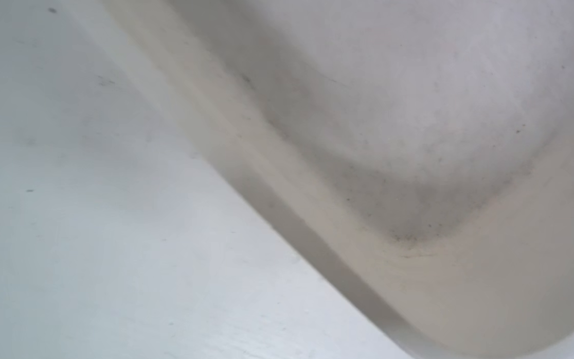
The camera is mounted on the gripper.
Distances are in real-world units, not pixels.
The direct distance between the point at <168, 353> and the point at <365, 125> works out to 15 cm.
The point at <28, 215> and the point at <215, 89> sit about 10 cm from each other.
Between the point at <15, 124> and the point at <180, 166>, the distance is 7 cm.
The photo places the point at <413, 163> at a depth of 19 cm.
